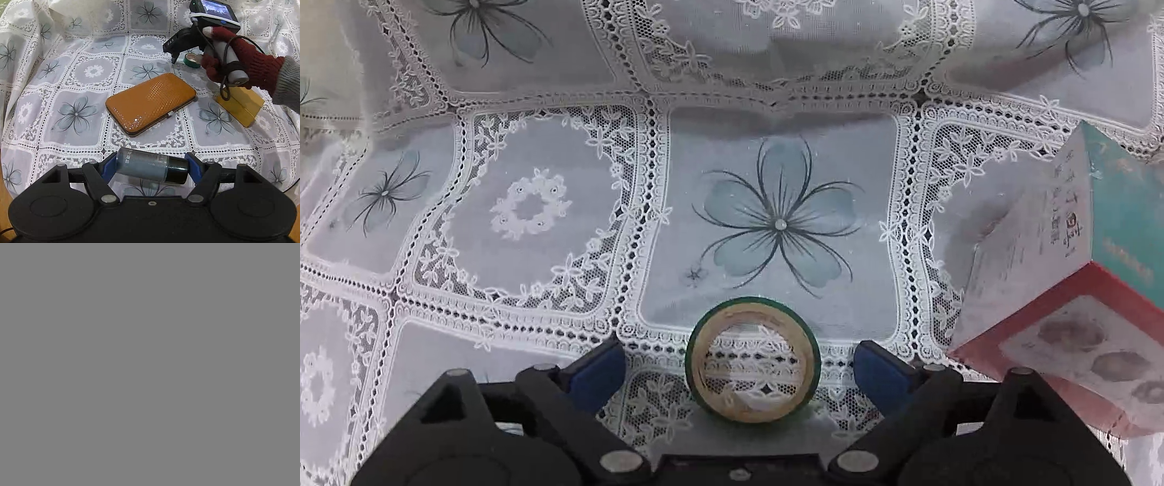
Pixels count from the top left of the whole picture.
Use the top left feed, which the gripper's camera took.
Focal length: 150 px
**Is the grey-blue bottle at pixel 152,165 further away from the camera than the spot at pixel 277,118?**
No.

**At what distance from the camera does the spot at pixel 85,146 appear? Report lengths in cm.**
The spot at pixel 85,146 sits about 19.3 cm away.

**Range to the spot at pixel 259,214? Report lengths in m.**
It's about 0.039 m away.

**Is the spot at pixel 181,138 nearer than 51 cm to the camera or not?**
Yes.

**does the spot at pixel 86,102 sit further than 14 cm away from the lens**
Yes.

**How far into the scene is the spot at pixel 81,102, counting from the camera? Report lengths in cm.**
Looks like 24.1 cm.

